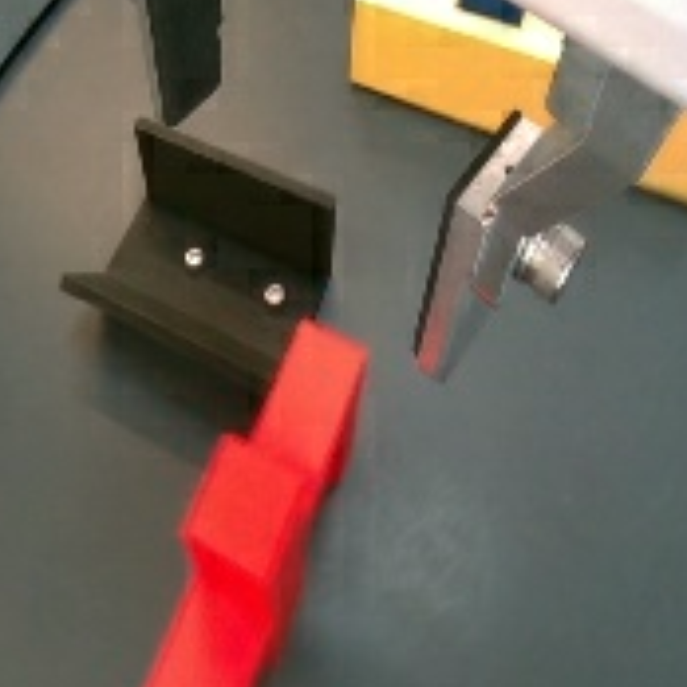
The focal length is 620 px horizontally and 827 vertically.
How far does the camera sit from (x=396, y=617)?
0.942 ft

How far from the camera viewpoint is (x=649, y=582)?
0.997ft

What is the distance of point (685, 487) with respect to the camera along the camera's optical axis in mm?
325

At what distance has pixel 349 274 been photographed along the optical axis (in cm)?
36.3

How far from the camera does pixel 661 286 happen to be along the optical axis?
0.375 m

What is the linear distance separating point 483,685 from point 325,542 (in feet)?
0.271

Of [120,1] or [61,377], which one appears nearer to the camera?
[61,377]

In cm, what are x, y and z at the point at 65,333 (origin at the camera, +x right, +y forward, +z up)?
(-15.8, 33.3, 0.4)

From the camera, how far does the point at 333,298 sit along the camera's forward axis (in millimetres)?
356

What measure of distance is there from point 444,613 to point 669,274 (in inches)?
8.17

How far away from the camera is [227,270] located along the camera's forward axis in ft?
1.148

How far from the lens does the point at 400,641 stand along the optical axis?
283 millimetres

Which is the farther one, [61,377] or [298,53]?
[298,53]

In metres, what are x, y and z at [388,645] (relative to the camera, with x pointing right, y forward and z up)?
(0.020, 0.282, -0.102)

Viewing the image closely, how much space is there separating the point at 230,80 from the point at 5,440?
0.770ft

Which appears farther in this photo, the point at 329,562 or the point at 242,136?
the point at 242,136

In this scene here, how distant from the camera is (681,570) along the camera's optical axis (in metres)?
0.308

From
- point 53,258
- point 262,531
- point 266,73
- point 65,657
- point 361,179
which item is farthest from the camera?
point 266,73

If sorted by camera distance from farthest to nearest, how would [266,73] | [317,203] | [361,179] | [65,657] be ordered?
[266,73] → [361,179] → [317,203] → [65,657]

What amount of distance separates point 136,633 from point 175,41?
0.679ft

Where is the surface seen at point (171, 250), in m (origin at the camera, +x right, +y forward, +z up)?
(-0.101, 0.353, 0.041)

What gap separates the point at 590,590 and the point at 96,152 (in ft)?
1.120

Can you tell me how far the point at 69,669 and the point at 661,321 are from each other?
33.7 centimetres
